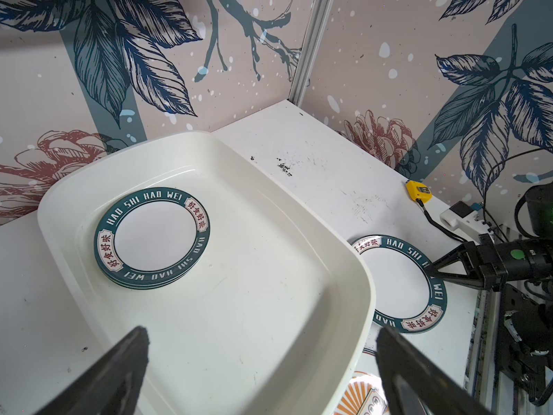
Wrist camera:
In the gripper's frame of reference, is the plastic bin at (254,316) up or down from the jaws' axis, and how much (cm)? The gripper should go 22.8 cm down.
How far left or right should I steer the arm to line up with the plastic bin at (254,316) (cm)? Estimate: 1.0 cm to the left.
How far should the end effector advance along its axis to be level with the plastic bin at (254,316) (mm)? That'd be 190 mm.
